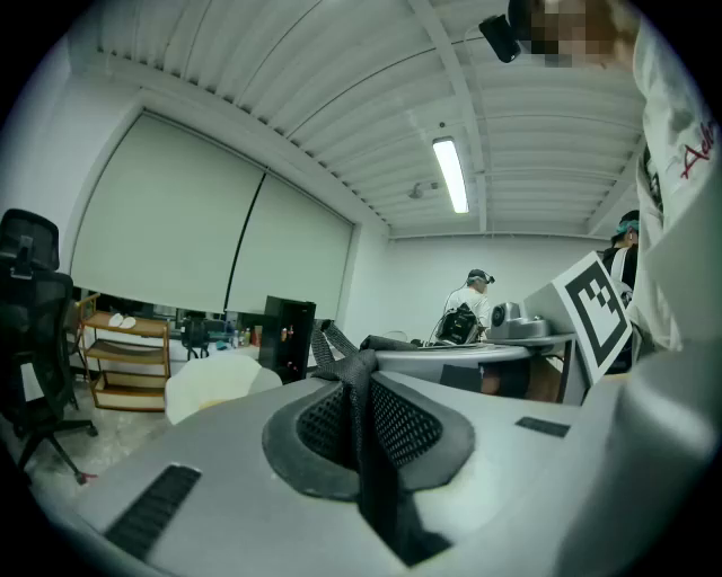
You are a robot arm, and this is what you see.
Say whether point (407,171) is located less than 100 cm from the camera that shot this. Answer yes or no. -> no
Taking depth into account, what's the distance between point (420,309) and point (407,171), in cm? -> Just about 231.3 cm.
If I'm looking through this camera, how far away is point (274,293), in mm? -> Depth: 1988 mm.
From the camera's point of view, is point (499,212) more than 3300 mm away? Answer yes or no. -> no
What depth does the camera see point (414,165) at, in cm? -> It's 179.5 cm away.
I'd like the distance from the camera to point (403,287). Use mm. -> 3368 mm, roughly.
